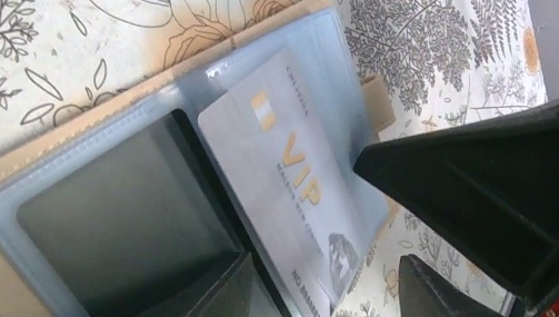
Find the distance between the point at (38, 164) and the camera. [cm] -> About 11 centimeters from the camera.
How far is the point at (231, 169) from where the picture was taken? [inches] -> Its depth is about 6 inches.
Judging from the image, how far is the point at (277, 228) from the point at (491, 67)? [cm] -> Estimated: 26 centimeters.
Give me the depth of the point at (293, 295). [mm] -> Roughly 157 millimeters from the viewpoint.
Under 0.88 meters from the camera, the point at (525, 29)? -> yes
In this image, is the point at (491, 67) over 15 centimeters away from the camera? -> yes
